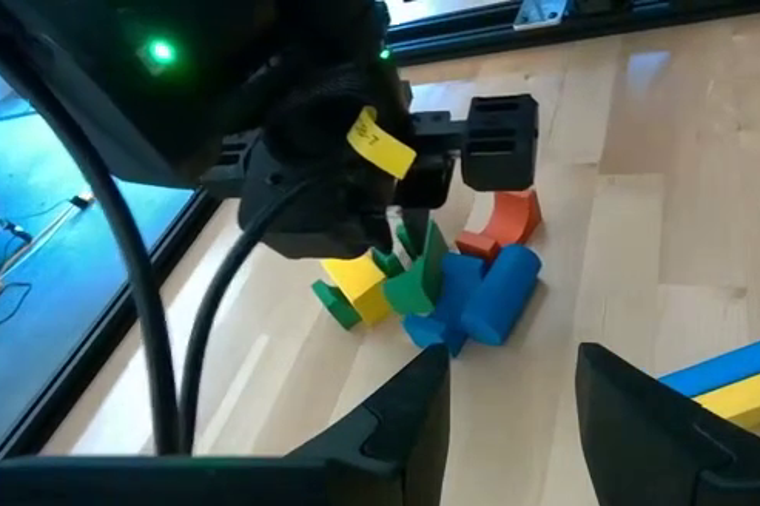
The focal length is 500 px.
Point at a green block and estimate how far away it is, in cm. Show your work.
Location: (330, 295)
Edge pixels: (318, 281), (354, 326)
Span in the image = √((354 − 318)² + (326 − 281)²) = 58 px
Real span ≈ 4.0 cm
Depth = focal length × real span ÷ span in the image = 500 × 4.0 ÷ 58 = 34.5 cm
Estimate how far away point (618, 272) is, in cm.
31.6
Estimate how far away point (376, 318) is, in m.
0.35
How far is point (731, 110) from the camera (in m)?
0.38
